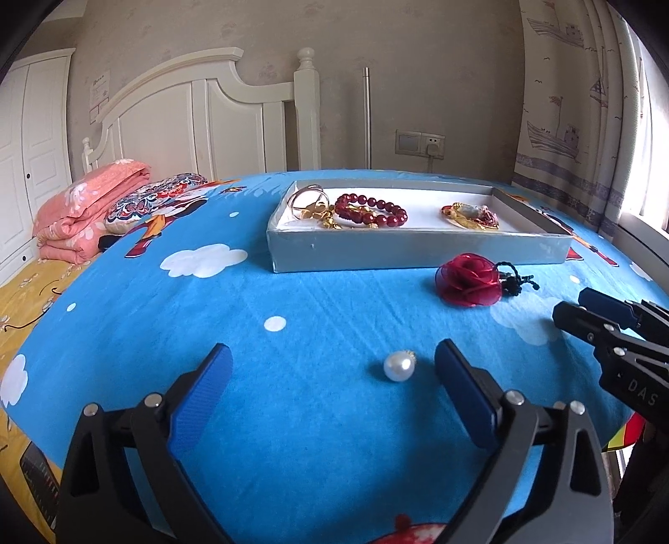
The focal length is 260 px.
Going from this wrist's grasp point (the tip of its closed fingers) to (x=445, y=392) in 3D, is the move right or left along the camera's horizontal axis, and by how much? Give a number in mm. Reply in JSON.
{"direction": "right", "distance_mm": 51}

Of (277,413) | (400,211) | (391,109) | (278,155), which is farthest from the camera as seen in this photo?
(278,155)

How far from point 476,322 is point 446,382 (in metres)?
0.059

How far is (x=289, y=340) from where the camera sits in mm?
132

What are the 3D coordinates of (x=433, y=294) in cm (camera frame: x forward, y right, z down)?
(16.2, 6.6, 1.2)

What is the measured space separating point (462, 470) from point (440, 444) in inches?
0.61

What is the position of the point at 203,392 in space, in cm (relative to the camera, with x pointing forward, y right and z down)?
(7.9, -4.7, 4.2)

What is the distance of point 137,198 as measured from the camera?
56.9 centimetres

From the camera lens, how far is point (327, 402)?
0.100m

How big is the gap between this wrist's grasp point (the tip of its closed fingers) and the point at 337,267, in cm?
6.8

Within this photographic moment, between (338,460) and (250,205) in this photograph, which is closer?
(338,460)

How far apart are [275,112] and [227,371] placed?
35.75 inches

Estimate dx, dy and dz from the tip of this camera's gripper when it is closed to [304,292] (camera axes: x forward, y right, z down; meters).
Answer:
(0.036, -0.019, -0.024)

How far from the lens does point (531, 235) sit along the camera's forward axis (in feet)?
0.566

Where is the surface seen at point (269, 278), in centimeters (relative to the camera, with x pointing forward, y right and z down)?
(18.2, -4.6, 0.2)

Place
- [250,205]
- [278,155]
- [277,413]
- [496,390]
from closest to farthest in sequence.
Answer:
[496,390]
[277,413]
[250,205]
[278,155]

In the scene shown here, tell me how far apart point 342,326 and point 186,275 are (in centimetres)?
13.8

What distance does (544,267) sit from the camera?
0.620 feet

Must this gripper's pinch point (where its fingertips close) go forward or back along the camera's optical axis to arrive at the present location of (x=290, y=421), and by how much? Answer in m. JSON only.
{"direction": "back", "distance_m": 0.039}

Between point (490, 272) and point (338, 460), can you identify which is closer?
point (338, 460)

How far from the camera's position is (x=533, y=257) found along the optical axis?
0.186 m

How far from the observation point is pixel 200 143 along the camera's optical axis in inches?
33.23

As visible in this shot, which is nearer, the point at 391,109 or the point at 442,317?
the point at 442,317

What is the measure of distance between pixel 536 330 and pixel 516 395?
0.096 m

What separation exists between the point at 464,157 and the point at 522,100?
368 mm

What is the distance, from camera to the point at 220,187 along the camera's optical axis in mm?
429

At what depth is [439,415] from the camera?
9.0 cm
